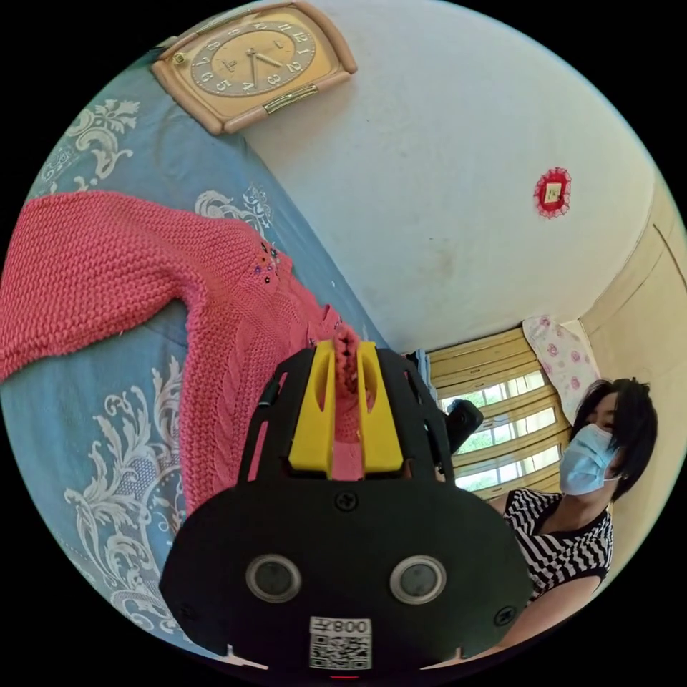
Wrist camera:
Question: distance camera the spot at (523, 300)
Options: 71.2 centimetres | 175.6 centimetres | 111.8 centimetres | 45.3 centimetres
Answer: 111.8 centimetres

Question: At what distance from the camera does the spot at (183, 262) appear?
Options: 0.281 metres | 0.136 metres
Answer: 0.136 metres

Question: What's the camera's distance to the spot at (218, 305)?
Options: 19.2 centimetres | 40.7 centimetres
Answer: 19.2 centimetres

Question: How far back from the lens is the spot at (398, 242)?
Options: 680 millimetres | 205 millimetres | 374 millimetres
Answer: 680 millimetres

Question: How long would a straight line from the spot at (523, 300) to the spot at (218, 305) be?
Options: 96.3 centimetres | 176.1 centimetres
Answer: 176.1 centimetres

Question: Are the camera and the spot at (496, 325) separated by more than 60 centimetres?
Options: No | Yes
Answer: Yes

